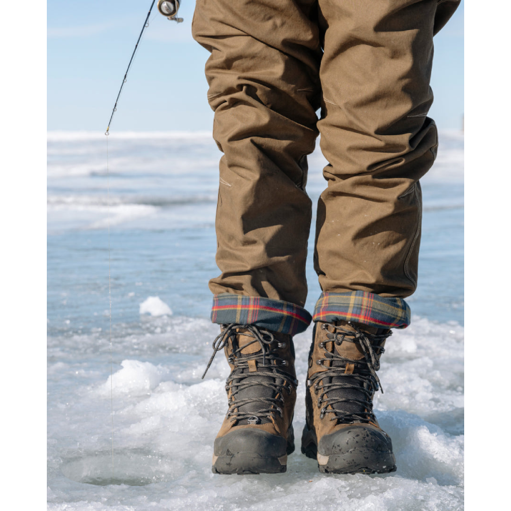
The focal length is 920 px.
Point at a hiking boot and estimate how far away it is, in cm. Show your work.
Location: (345, 400)
Endpoints: (342, 321), (348, 472)
Apparent size = √((348 - 342)² + (472 - 321)²) = 151 px
True size ≈ 23.3 cm
Distance = focal length × true size / apparent size = 920 × 23.3 / 151 = 142.0 cm
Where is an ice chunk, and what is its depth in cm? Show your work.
Location: (133, 378)
Endpoints: (99, 389), (164, 370)
Apparent size = √((164 - 99)² + (389 - 370)²) = 68 px
True size ≈ 12.6 cm
Distance = focal length × true size / apparent size = 920 × 12.6 / 68 = 170.5 cm
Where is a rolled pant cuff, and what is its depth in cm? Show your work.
Location: (259, 313)
Endpoints: (213, 306), (311, 320)
Apparent size = √((311 - 213)² + (320 - 306)²) = 99 px
True size ≈ 15.6 cm
Distance = focal length × true size / apparent size = 920 × 15.6 / 99 = 145.0 cm
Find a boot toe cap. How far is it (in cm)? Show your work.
Location: (355, 440)
Endpoints: (318, 443), (389, 438)
Apparent size = √((389 - 318)² + (443 - 438)²) = 71 px
True size ≈ 10.5 cm
Distance = focal length × true size / apparent size = 920 × 10.5 / 71 = 136.1 cm
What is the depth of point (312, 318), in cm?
149.4
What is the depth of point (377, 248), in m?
1.409
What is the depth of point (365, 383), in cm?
142.2
